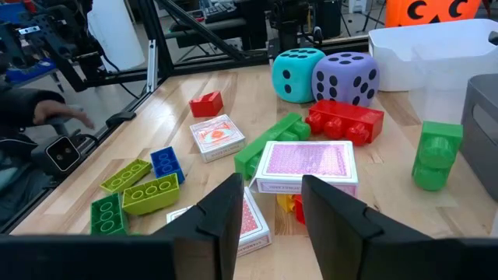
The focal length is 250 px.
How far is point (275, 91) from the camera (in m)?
0.52
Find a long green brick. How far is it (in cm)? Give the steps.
Position in the image: (137, 169)
Opposite edges: (107, 191), (147, 162)
Span in the image = √((147 − 107)² + (191 − 162)²) = 49 px
Actual span ≈ 6.2 cm
Depth = focal length × actual span ÷ span in the image = 250 × 6.2 ÷ 49 = 31.6 cm
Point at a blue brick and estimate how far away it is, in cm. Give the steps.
Position in the image: (165, 160)
Opposite edges: (155, 172), (179, 163)
Span in the image = √((179 − 155)² + (172 − 163)²) = 26 px
Actual span ≈ 3.3 cm
Depth = focal length × actual span ÷ span in the image = 250 × 3.3 ÷ 26 = 31.7 cm
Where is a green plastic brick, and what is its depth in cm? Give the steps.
Position in the image: (441, 135)
Opposite edges: (428, 189), (444, 124)
Span in the image = √((444 − 428)² + (189 − 124)²) = 67 px
Actual span ≈ 6.7 cm
Depth = focal length × actual span ÷ span in the image = 250 × 6.7 ÷ 67 = 25.0 cm
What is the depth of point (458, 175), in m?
0.27
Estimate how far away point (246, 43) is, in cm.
115.7
